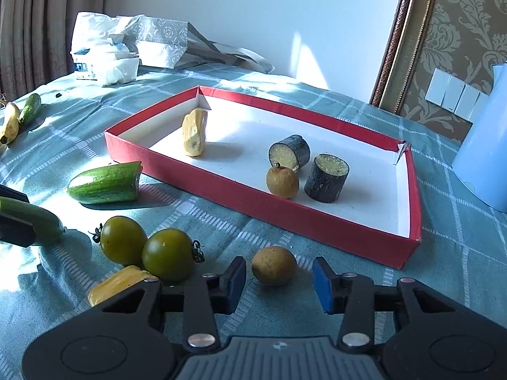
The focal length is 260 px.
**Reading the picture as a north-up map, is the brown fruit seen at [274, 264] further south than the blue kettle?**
yes

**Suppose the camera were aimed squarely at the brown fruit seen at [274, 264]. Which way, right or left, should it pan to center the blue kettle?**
right

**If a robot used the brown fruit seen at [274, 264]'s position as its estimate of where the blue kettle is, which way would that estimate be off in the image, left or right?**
left

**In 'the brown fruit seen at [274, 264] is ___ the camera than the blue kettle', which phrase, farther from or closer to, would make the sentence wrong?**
farther from

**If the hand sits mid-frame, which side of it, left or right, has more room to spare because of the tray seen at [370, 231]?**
left

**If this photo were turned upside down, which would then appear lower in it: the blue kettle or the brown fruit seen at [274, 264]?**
the blue kettle

